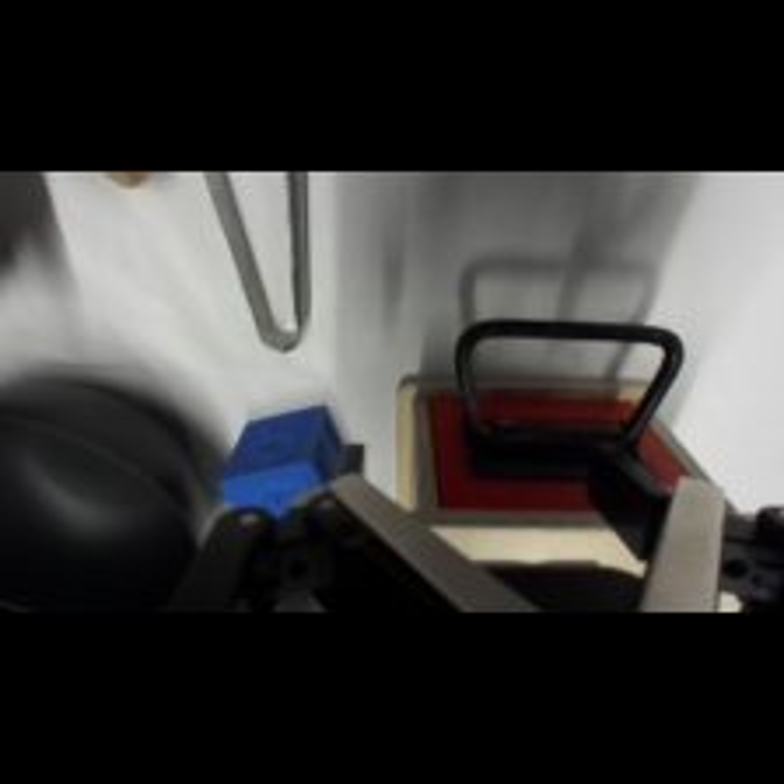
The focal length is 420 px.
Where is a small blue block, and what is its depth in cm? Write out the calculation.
Location: (274, 460)
Edge pixels: (229, 496), (332, 423)
Apparent size = √((332 - 229)² + (496 - 423)²) = 126 px
Actual size ≈ 7.0 cm
Distance from the camera = focal length × actual size / apparent size = 420 × 7.0 / 126 = 23.3 cm
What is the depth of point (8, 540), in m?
0.287
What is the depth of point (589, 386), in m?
0.249
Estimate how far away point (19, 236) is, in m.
0.211
